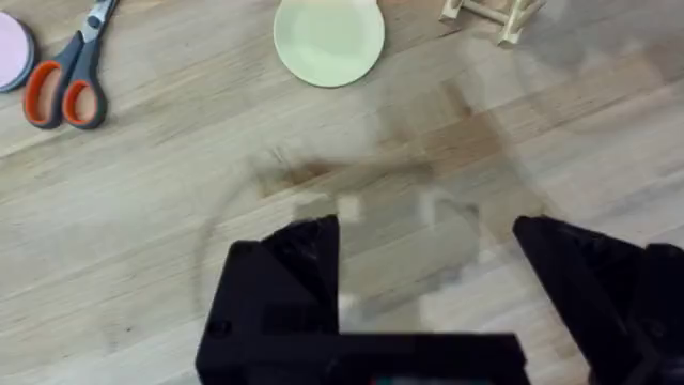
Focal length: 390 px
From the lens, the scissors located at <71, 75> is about 394 mm away.
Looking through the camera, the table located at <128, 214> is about 401 mm away.
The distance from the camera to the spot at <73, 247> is 399 mm.
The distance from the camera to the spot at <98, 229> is 400 mm.
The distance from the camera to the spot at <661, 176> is 416 mm.
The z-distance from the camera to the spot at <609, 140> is 415 mm.
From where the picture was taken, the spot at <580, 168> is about 414 mm away.
